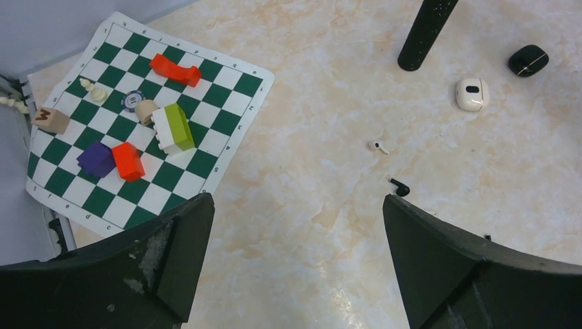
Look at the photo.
measured distance the spot at pixel (x=473, y=295) to the spot at pixel (x=169, y=190) (centimetres)	42.3
camera range to the spot at pixel (x=312, y=202) (centimetres)	41.7
less depth (the spot at pixel (x=480, y=240) vs the spot at pixel (x=237, y=184))	spot at pixel (x=480, y=240)
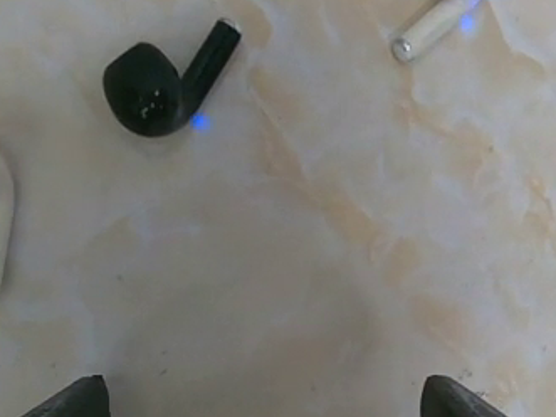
measured distance the spot at pixel (x=257, y=318) to the spot at pixel (x=278, y=301) (centimetres)	0.6
camera range to the spot at pixel (x=479, y=226) (centimetres)	17.9
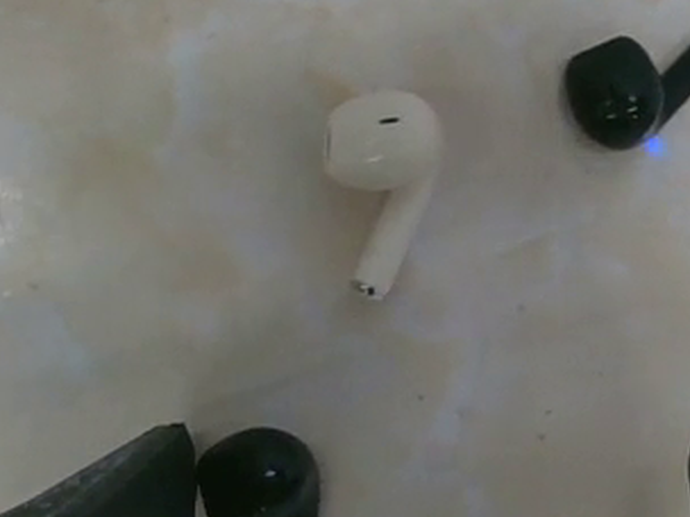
measured distance the spot at pixel (x=629, y=361) to the spot at pixel (x=219, y=1) (centimetres)	9.0
camera range to the spot at pixel (x=219, y=1) (centimetres)	15.3
